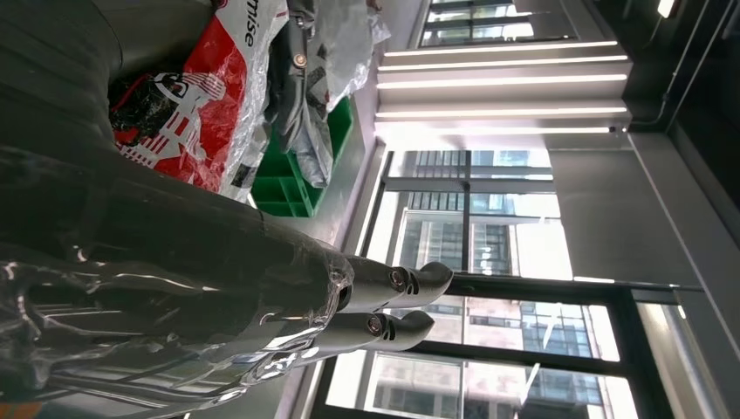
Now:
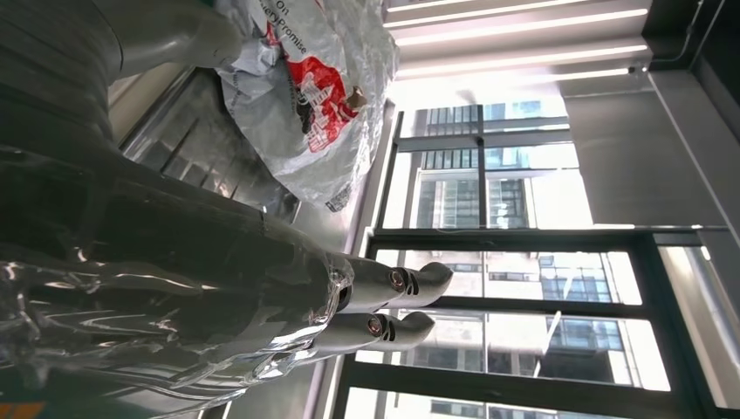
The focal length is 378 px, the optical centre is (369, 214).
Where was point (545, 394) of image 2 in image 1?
out of view
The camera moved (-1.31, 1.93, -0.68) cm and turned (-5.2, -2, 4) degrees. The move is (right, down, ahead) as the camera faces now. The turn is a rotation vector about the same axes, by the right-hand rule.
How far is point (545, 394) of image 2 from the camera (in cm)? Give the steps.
Same point in image 1: out of view, so can't triangulate
Depth ≈ 202.8 cm
